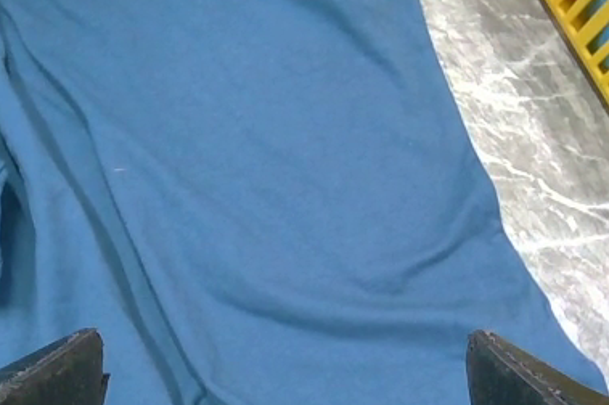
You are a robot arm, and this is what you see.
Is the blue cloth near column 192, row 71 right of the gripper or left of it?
Left
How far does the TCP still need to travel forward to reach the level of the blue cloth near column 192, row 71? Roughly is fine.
25 cm
